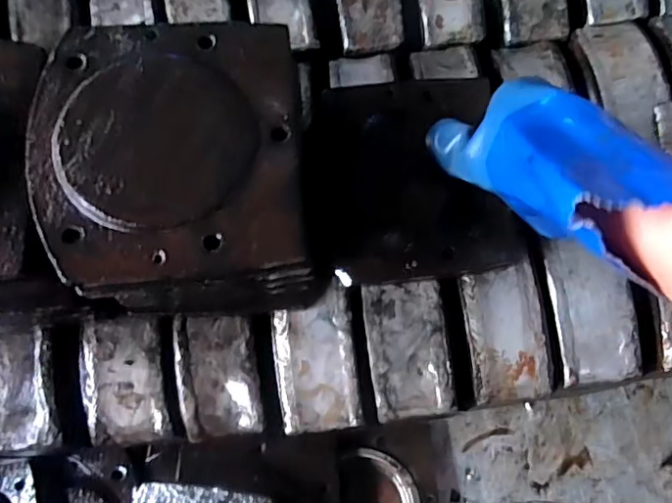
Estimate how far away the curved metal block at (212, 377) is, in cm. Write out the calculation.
Endpoints: (209, 317), (224, 436)
True size ≈ 9.4 cm
Size in pixels = √((224 - 209)² + (436 - 317)²) = 120 px
Focal length ≈ 550 px
Distance = focal length · true size / size in pixels = 550 · 9.4 / 120 = 43.1 cm
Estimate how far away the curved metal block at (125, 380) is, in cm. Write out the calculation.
Endpoints: (115, 319), (132, 444)
True size ≈ 9.7 cm
Size in pixels = √((132 - 115)² + (444 - 319)²) = 126 px
Distance = focal length · true size / size in pixels = 550 · 9.7 / 126 = 42.3 cm
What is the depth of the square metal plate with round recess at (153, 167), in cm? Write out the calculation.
Endpoints: (25, 167), (300, 167)
True size ≈ 15.9 cm
Size in pixels = 300 - 25 = 275 px
Distance = focal length · true size / size in pixels = 550 · 15.9 / 275 = 31.8 cm
